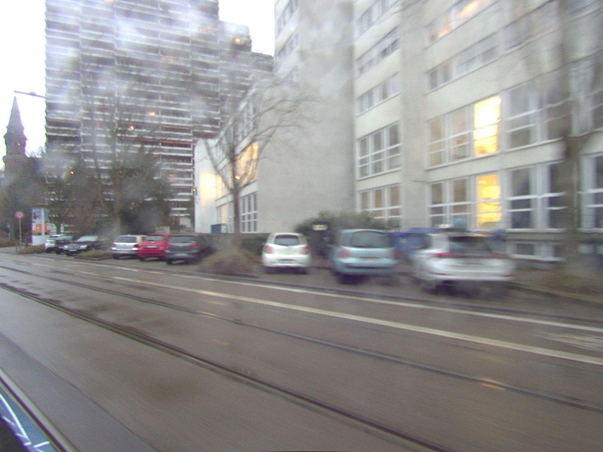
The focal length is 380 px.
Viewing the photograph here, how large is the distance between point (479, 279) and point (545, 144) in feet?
36.8

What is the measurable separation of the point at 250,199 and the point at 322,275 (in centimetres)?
1934

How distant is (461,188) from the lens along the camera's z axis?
23987 mm

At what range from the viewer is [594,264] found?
8.59m

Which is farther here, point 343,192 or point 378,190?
point 343,192

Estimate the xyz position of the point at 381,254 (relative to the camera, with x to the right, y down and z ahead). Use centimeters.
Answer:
(221, 77, 1024)

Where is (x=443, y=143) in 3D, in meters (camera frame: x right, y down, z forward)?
(8.93, -5.02, 23.40)

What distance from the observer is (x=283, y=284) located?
1102 centimetres

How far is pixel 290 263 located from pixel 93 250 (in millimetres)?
15669

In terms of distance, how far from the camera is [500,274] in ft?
26.0

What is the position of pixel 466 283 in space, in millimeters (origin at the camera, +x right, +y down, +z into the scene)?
(3604, 1223, 8167)

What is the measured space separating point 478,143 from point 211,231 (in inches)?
942

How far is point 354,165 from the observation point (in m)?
27.4

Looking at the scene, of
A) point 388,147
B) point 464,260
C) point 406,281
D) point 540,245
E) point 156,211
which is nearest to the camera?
point 464,260

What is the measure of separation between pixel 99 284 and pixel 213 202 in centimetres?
3228

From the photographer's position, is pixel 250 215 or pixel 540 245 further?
pixel 250 215

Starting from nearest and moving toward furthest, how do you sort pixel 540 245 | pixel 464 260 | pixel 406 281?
pixel 464 260
pixel 406 281
pixel 540 245

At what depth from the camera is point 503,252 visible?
794 centimetres

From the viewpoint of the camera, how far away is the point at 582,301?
7465mm

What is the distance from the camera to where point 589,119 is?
8.72 m

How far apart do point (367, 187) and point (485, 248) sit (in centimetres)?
1826

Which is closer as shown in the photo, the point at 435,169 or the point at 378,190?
the point at 435,169

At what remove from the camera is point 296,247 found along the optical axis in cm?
1374
